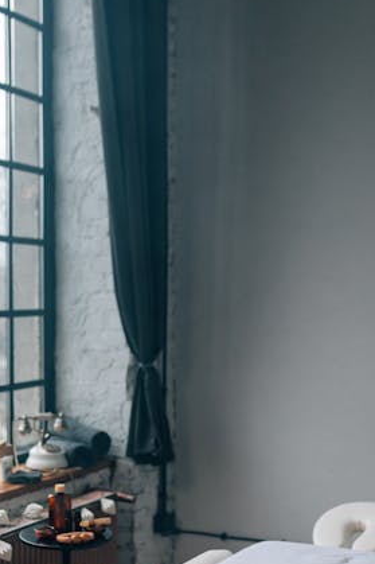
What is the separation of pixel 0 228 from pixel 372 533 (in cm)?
194

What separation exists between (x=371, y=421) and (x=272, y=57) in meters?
1.64

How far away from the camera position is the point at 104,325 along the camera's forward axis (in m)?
4.11

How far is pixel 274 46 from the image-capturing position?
4.19 m

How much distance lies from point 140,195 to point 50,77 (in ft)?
2.37

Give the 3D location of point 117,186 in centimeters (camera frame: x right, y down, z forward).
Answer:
(-29, -40, 393)

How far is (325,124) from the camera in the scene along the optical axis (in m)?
4.09

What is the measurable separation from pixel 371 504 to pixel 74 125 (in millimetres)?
2106

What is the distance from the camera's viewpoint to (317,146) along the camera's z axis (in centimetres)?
411

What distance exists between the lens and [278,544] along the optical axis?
2.83 meters

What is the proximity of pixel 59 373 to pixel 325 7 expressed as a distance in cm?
196

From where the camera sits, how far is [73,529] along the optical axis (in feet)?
9.68

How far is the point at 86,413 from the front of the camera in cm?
413

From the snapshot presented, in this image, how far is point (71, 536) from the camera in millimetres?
2836

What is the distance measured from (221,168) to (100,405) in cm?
120

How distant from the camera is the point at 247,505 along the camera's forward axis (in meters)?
4.19

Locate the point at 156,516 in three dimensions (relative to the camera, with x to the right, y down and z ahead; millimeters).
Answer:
(-140, 1076, 4220)

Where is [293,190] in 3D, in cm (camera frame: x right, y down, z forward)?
(46, -40, 414)
